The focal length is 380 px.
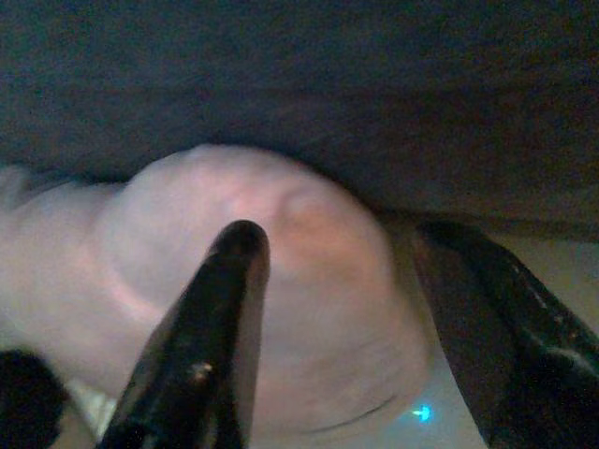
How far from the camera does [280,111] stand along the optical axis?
12.0cm

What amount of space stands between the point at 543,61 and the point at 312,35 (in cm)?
5.2

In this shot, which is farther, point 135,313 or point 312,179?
point 135,313

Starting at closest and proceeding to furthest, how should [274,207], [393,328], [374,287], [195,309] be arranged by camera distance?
[195,309] → [274,207] → [374,287] → [393,328]

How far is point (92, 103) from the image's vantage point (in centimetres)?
14.3

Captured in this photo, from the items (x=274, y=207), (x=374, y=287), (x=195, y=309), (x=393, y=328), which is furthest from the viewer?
(x=393, y=328)

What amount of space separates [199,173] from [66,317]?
0.131 meters

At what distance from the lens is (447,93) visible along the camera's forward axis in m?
0.096

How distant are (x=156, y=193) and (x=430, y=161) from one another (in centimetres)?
10.2

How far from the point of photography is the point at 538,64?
3.24 inches

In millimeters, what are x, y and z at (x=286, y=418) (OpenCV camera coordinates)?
(-8, 120, 225)

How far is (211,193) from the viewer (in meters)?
0.134

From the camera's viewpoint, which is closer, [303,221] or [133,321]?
[303,221]

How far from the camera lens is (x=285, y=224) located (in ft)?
0.444

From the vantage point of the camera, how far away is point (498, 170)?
12.7cm

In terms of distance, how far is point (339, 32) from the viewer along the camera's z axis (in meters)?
0.088

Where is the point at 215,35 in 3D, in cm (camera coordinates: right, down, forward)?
(-2.2, -4.9, 9.9)

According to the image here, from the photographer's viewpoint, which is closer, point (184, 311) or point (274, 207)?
point (184, 311)

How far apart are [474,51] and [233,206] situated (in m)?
0.086

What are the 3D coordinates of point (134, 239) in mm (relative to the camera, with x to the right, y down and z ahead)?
(-69, 9, 156)

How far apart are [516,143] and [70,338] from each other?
23.4 cm

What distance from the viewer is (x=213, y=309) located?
6.3 cm

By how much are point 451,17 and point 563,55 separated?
26mm
